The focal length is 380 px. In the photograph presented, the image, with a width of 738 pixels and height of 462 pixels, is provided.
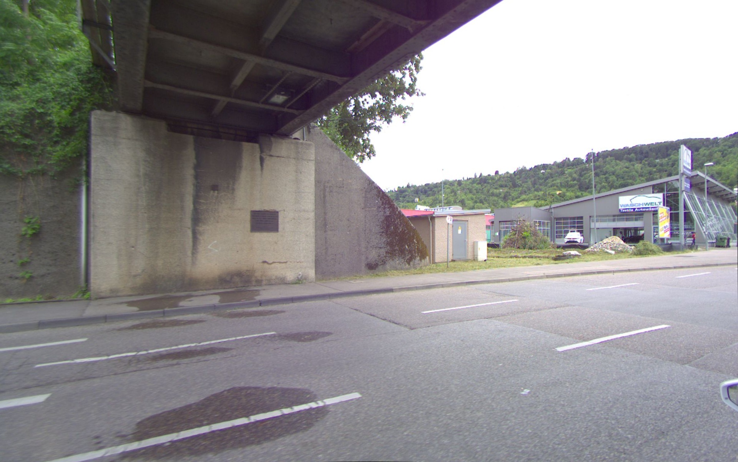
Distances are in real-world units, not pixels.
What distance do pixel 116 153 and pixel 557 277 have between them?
45.5 feet

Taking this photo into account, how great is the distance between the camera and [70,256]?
9279 millimetres

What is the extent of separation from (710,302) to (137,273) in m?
13.4

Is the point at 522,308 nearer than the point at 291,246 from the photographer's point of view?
Yes

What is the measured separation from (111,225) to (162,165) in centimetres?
187

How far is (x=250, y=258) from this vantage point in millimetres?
11107

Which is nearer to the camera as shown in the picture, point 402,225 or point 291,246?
point 291,246

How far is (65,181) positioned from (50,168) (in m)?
0.40

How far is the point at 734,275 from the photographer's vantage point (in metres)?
13.3

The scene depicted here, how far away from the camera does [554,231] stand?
6293 cm

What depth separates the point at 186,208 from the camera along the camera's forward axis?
10.2m

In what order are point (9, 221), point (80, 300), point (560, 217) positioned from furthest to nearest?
point (560, 217)
point (9, 221)
point (80, 300)

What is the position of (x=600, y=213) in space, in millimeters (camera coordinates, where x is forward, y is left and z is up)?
(63964, -38716, 3208)

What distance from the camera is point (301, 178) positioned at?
11955 mm

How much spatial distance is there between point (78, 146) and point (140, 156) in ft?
5.02

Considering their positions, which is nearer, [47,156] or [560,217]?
[47,156]

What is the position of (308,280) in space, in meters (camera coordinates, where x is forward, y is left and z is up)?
(11.42, 1.92, -1.34)

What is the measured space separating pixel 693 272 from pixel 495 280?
8.50m

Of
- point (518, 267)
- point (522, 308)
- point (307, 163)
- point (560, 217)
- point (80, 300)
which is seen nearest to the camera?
point (522, 308)

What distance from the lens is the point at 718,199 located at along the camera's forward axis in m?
74.9

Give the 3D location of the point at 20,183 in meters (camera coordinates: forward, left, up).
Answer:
(8.91, 8.28, 1.13)

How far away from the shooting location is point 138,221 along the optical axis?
9.57m

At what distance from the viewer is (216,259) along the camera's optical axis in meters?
10.6
